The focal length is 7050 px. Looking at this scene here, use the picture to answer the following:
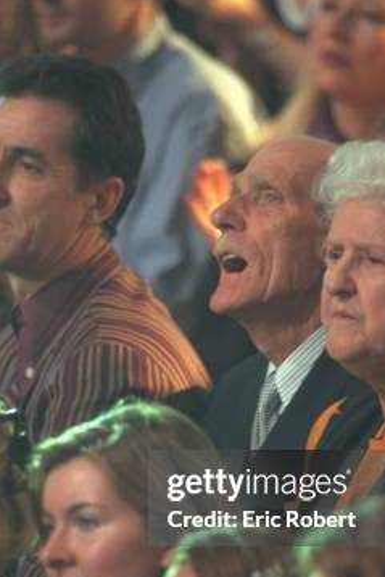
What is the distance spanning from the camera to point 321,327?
38.3 feet

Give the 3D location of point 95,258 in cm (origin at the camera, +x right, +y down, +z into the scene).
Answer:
(-17, -5, 1218)

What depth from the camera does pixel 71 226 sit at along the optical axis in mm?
12141

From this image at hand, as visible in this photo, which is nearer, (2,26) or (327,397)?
(327,397)

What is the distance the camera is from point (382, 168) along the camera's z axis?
11.3 metres

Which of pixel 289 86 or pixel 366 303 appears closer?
pixel 366 303

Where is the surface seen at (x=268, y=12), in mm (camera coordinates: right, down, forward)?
(153, -558, 14259)

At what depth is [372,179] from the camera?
11343mm

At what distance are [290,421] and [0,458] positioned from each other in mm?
565

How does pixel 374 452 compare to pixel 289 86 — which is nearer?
pixel 374 452

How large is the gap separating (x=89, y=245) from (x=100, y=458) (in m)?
0.55

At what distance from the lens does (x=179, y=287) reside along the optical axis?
12580 mm

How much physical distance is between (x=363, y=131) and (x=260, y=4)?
1.19 m

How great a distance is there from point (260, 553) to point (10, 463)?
2.03ft

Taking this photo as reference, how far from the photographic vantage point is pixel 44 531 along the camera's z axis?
38.8 feet

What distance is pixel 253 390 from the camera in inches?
466

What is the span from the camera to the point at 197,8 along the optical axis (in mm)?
14121

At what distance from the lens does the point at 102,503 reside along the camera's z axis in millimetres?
11682

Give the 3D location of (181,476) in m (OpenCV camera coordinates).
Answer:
(-0.02, 0.31, 11.64)

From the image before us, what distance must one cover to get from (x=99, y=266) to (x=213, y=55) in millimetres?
2006

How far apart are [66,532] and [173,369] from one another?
45 cm
